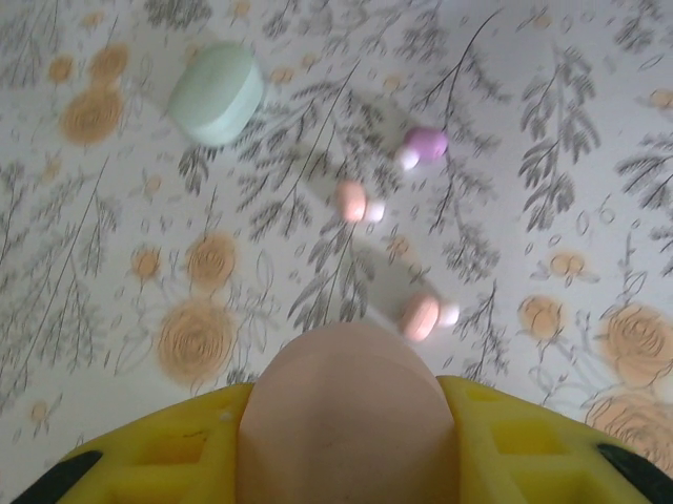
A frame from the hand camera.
Check whether the width of the mint case at x=218, y=92 is under 0.9in.
No
Find the depth of the pale pink pebble-shaped charging case at x=347, y=420. (in inches) A rough figure will do.
Around 3in
In this picture, how far from the camera is the mint case at x=218, y=92 (inches)? A rough figure will do.
Around 9in
